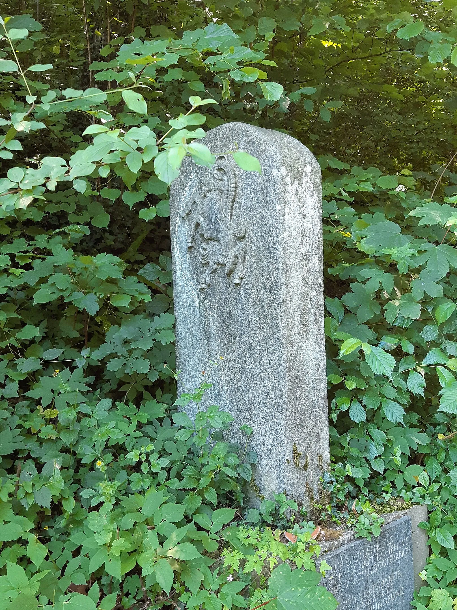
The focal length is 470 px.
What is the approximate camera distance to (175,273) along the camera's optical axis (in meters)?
2.62

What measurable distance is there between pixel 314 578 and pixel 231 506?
708 millimetres

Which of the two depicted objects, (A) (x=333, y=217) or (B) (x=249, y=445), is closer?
(B) (x=249, y=445)

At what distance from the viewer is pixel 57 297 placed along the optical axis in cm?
266

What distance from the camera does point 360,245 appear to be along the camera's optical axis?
248cm

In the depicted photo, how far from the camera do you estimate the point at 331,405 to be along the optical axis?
97.0 inches

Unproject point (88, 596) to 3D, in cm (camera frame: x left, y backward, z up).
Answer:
(52, -173, -109)

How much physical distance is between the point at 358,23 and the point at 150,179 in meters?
2.00

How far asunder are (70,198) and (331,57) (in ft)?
8.77

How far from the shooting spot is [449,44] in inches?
100

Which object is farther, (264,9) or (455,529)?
(264,9)

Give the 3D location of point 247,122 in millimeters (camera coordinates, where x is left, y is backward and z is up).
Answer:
(-165, -3950, 1519)

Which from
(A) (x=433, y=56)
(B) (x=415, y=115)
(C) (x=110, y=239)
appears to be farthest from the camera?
(B) (x=415, y=115)

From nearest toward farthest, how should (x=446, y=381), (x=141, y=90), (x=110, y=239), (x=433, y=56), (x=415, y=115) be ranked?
(x=446, y=381)
(x=433, y=56)
(x=141, y=90)
(x=110, y=239)
(x=415, y=115)

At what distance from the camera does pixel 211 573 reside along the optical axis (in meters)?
1.70

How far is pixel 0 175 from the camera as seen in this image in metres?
3.92

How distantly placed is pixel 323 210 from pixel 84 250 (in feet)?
6.56

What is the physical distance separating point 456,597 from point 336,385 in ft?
3.75

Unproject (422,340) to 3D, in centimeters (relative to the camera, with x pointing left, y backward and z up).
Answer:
(-100, -238, -18)

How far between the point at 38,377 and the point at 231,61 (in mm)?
1889

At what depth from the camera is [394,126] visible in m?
5.02

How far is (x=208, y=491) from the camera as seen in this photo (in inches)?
76.0

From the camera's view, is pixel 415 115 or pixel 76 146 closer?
pixel 76 146
